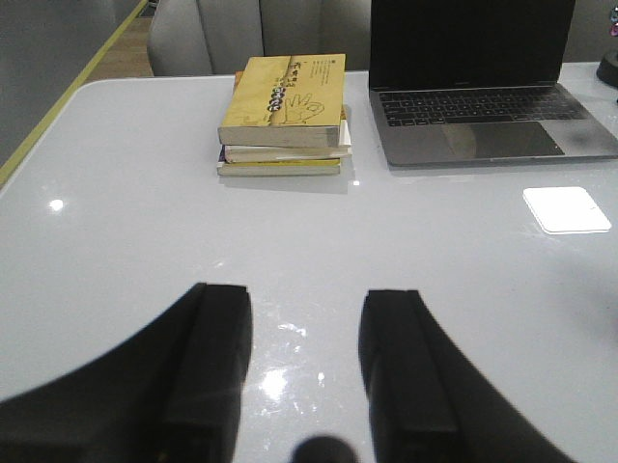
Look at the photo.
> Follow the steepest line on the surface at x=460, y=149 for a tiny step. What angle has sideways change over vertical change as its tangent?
89 degrees
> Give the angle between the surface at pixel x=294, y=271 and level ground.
0 degrees
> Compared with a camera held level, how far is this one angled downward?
42 degrees
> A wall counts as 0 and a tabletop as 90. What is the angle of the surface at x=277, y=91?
87 degrees
